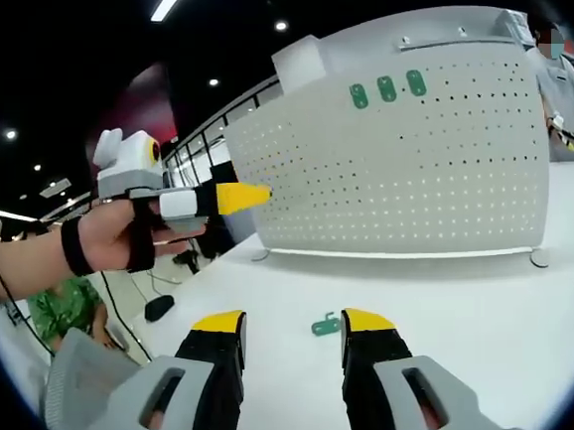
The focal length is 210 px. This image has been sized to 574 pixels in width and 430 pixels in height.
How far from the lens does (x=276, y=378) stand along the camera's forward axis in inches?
8.35

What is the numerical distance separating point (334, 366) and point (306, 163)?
14.30 inches

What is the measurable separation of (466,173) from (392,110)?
159 mm

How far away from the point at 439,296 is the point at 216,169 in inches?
119.82

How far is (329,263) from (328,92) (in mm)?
350

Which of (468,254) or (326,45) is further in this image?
(326,45)

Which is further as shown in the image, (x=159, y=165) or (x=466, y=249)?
(x=466, y=249)

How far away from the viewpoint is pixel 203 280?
21.63 inches

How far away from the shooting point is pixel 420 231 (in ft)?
1.079

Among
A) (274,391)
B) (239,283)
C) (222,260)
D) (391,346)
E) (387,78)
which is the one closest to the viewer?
(391,346)

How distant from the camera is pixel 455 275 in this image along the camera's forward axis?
258mm

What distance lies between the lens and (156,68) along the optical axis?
1.653ft

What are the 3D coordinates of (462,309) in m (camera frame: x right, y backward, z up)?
(0.245, -0.195, -0.134)

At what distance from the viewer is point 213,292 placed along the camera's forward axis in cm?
47.2

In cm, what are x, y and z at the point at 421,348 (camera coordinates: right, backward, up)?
(16.4, -17.9, -16.5)

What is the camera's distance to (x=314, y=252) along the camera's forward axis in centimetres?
50.9

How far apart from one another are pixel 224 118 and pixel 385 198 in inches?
193.46

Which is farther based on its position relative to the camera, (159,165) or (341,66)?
(341,66)

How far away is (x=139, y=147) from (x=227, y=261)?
0.510 metres

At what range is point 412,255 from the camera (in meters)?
0.357

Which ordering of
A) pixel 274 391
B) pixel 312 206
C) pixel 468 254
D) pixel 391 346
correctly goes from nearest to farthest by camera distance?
pixel 391 346 < pixel 274 391 < pixel 468 254 < pixel 312 206

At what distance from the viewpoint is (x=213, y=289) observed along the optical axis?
487 millimetres

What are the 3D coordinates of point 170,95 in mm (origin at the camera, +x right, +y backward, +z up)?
(-395, -541, 398)
